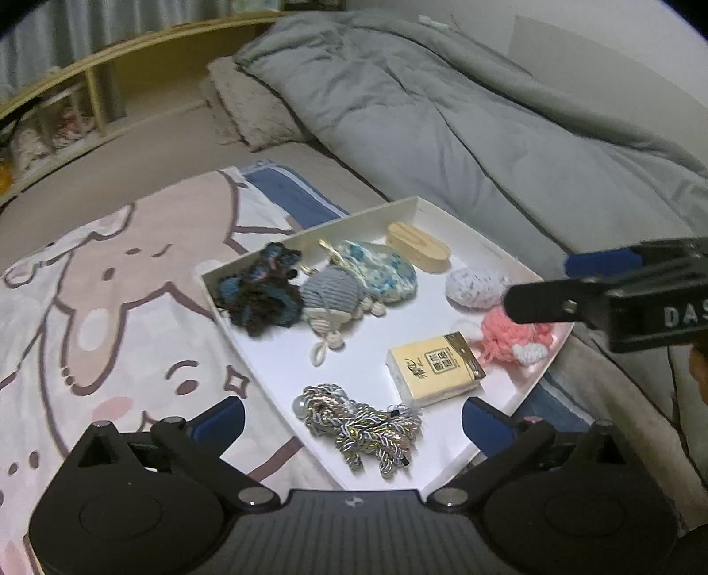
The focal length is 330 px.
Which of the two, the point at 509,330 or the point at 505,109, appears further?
the point at 505,109

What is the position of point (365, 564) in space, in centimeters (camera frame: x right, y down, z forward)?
(0.2, 3.9, 4.3)

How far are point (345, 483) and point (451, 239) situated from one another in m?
0.337

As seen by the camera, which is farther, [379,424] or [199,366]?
[199,366]

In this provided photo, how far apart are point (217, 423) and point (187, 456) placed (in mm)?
38

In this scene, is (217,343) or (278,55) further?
(278,55)

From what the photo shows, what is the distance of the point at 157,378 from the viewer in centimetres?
28.4

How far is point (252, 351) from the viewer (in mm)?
301

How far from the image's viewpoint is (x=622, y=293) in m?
0.072

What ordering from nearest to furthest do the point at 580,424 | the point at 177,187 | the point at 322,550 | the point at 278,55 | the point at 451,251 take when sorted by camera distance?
the point at 322,550
the point at 580,424
the point at 451,251
the point at 177,187
the point at 278,55

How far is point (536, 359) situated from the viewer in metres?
0.256

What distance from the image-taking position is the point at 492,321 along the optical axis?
29.9 cm

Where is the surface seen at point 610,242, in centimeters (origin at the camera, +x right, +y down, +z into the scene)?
(31.1, -9.6, 29.9)

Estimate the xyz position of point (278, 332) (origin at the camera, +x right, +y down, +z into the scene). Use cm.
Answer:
(-7.3, 1.0, 31.7)

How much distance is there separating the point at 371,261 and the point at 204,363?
20.5 centimetres

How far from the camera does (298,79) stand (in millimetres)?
550

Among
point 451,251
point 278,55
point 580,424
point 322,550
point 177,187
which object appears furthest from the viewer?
point 278,55

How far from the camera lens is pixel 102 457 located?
7.1 centimetres

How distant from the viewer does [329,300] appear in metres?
0.294

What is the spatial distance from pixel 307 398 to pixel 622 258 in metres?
0.236

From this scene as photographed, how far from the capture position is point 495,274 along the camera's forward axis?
348 mm

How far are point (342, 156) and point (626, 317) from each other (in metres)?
0.591

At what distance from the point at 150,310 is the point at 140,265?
0.093 meters
